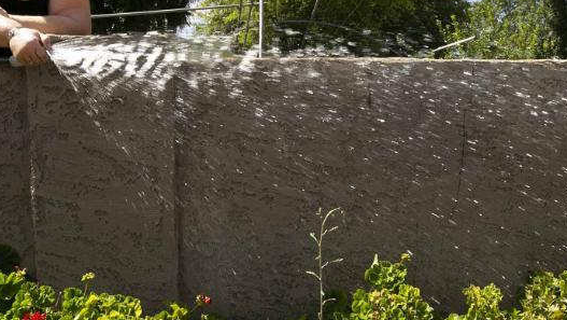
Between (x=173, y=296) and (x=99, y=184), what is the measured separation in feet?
1.66

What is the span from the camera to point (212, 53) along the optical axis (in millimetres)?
2692

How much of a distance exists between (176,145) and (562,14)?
51.1 feet

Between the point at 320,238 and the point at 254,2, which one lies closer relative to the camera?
the point at 320,238

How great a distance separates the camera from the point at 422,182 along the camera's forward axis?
2.68 metres

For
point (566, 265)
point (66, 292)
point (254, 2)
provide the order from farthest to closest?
1. point (254, 2)
2. point (566, 265)
3. point (66, 292)

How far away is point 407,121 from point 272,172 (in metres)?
0.55

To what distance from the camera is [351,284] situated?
2.71 m

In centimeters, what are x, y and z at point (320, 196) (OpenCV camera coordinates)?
(14, 14, 264)

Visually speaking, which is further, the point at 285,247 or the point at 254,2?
the point at 254,2

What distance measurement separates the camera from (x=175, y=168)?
2.54 metres

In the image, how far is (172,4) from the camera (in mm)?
12392

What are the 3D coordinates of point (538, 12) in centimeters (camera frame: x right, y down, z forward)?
(629, -363, 1717)

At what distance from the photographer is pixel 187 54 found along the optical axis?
8.44ft

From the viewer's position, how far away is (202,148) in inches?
101

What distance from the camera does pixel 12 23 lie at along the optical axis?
2.49 meters

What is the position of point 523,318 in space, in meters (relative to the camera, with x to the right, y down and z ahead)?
(0.86, 0.57, 2.49)

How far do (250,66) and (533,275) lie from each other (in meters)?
1.38

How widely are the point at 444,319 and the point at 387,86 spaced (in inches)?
35.6

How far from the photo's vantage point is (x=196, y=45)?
9.04ft

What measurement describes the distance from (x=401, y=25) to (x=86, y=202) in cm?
2510

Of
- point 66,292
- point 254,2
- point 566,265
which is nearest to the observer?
point 66,292
